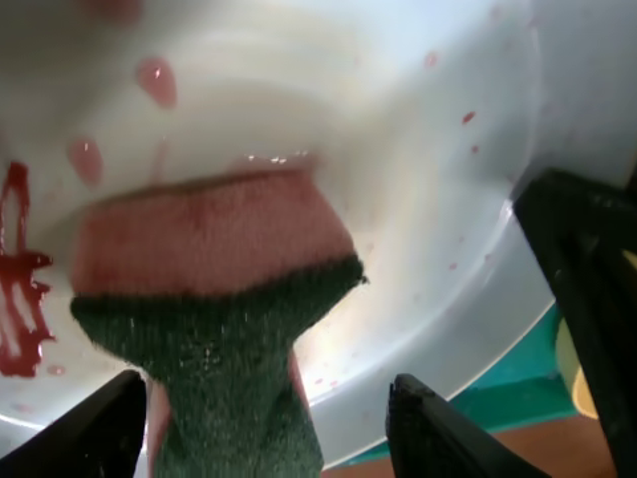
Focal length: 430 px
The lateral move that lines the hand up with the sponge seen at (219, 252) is 0.8 cm left.
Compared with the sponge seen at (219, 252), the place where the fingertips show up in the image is lower.
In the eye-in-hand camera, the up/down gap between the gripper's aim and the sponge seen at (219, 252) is 3.4 cm up.
